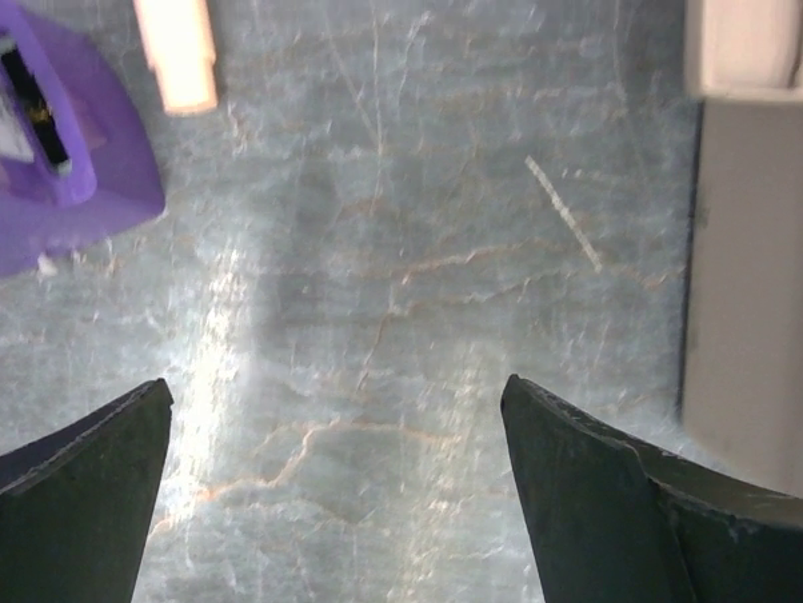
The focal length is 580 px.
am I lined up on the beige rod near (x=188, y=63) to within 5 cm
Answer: no
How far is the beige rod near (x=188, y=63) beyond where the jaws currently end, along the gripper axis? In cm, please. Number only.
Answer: 16.9
